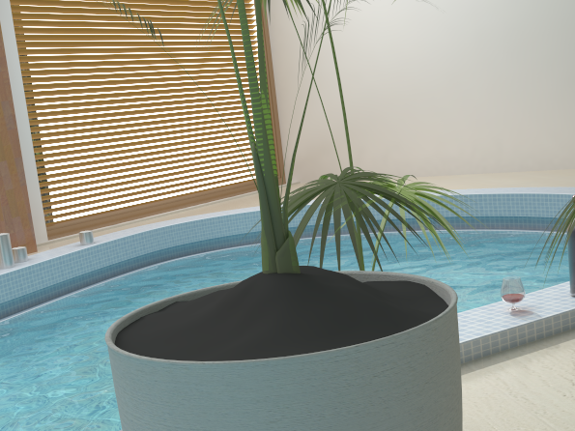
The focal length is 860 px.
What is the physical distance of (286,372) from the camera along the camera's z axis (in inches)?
51.2

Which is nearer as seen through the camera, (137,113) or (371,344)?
(371,344)

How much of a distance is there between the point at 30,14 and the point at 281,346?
803cm

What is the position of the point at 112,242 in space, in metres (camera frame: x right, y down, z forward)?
(-1.50, 0.23, 7.34)

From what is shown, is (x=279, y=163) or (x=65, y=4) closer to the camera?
(x=65, y=4)

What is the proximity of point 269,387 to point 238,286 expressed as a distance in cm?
35

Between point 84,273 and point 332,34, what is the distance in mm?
5261

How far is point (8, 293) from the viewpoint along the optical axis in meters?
6.20

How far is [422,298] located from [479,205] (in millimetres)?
6157

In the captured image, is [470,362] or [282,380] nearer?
[282,380]

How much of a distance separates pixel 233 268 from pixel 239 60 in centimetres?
492

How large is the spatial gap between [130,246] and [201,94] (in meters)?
3.71

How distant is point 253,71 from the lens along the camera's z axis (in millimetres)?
1527

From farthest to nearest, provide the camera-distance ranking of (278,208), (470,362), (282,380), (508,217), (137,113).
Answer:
(137,113)
(508,217)
(470,362)
(278,208)
(282,380)

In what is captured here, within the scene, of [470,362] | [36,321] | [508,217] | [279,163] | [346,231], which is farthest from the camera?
[279,163]

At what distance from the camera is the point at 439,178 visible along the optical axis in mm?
10192

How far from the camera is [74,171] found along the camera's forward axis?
907 centimetres

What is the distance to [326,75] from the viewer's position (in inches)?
439

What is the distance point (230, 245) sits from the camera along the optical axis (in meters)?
8.38

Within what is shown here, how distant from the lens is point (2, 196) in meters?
7.44

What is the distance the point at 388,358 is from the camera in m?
1.35

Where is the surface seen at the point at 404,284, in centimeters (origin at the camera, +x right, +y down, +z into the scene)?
(24, 14, 178)

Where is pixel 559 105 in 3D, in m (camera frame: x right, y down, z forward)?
(2.99, -1.21, 9.51)
